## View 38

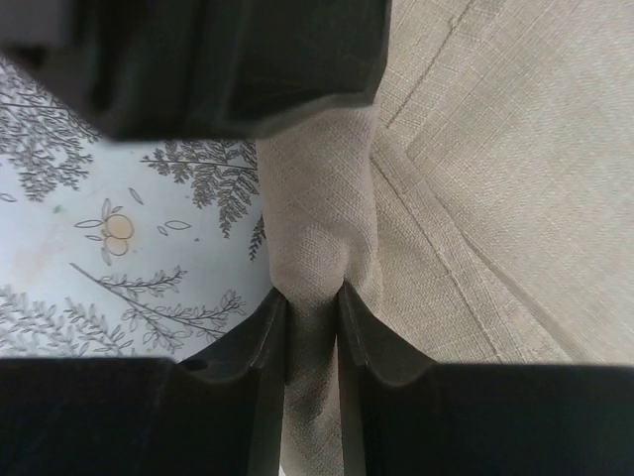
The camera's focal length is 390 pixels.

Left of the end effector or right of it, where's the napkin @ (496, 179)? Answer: Right
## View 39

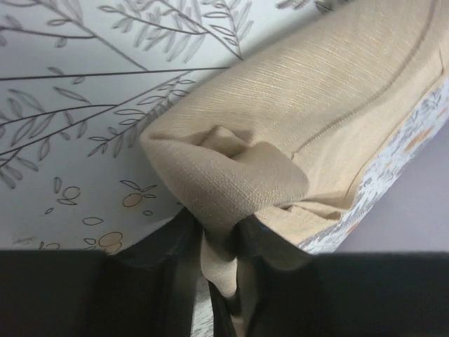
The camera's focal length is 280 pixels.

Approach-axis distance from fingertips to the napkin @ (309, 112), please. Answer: 4.4 cm
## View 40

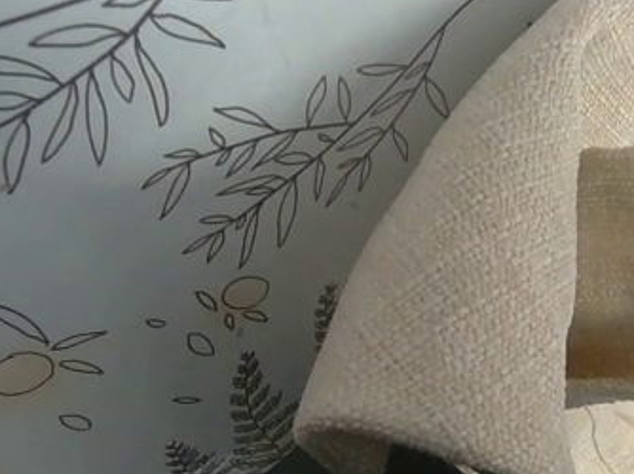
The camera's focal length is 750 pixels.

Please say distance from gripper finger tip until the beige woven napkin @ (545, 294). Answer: 6.1 cm
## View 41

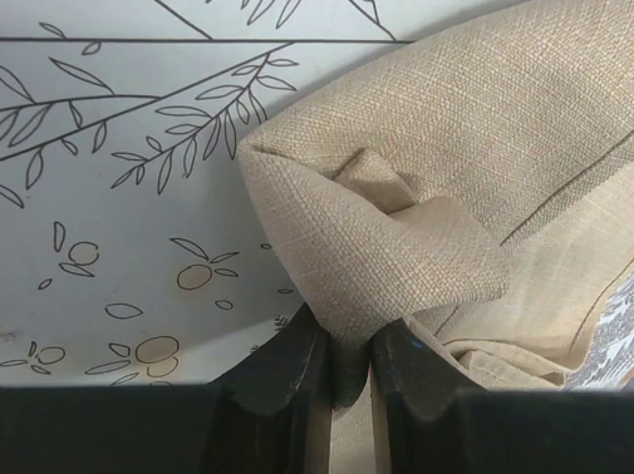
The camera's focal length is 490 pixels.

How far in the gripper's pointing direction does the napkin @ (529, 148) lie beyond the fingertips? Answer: 2.8 cm
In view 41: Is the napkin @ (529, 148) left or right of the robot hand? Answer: Right
